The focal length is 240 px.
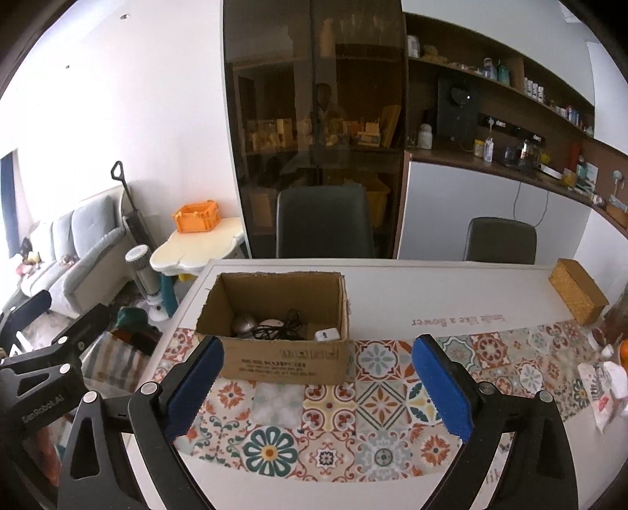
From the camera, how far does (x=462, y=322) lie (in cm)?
49.5

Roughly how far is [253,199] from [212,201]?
1.439 feet

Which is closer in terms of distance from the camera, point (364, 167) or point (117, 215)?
point (364, 167)

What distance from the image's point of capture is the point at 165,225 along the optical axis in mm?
1680

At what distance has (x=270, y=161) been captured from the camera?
3.721ft

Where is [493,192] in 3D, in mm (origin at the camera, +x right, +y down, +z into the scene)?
(870, -385, 918)

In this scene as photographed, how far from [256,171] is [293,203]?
1.345ft

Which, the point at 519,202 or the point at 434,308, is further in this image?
the point at 519,202

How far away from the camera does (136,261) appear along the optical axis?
121.4 cm

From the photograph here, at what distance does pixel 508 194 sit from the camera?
2.966 feet

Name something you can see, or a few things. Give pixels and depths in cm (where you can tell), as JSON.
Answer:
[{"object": "black cable", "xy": [281, 328]}, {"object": "woven box", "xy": [577, 290]}, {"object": "white charger block", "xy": [327, 334]}, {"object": "open cardboard box", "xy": [283, 363], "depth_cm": 35.1}, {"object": "bag", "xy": [118, 361], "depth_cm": 40.2}, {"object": "tiled table runner", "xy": [373, 392], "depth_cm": 38.4}]

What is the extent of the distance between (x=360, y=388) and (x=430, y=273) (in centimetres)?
41.0

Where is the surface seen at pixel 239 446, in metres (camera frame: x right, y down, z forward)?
(-0.128, 0.289, 0.305)

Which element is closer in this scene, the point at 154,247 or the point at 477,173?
the point at 477,173

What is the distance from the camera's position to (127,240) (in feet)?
5.02

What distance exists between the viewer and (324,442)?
315 millimetres

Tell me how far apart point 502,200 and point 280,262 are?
3.687ft

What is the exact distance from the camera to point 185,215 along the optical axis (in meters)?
1.38
